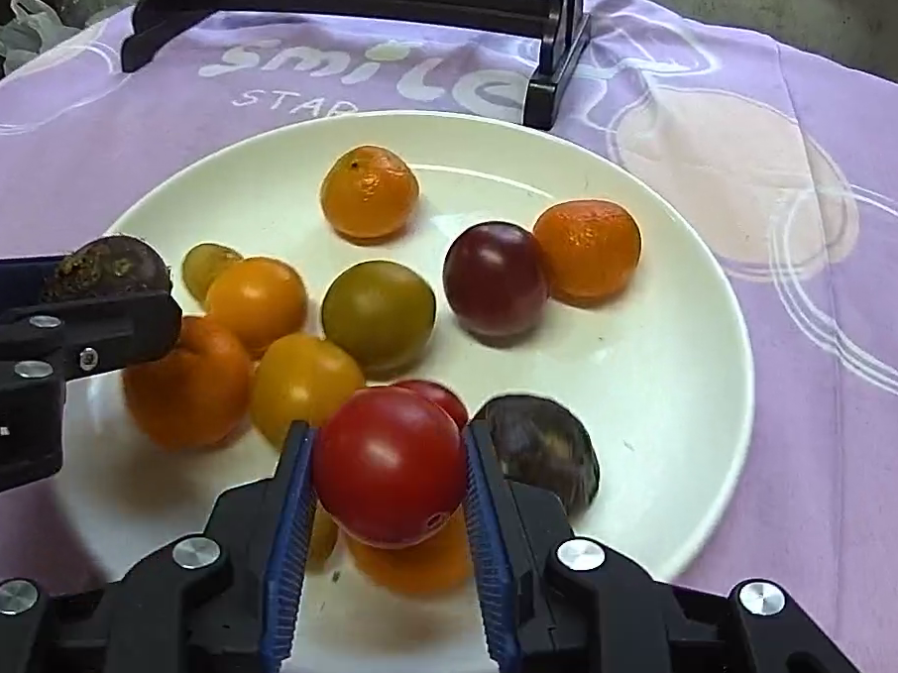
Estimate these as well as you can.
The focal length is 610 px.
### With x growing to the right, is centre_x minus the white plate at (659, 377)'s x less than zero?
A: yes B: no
A: yes

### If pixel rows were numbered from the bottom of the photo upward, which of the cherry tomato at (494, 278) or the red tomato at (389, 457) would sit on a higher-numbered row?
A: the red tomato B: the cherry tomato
B: the cherry tomato

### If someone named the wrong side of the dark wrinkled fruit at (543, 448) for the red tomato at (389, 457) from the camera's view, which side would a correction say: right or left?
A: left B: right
A: left

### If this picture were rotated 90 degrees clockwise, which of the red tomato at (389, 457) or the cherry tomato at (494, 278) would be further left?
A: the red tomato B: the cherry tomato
A: the red tomato

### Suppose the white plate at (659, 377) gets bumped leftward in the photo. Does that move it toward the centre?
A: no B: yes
B: yes

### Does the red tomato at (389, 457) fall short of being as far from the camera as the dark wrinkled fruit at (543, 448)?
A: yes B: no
A: yes

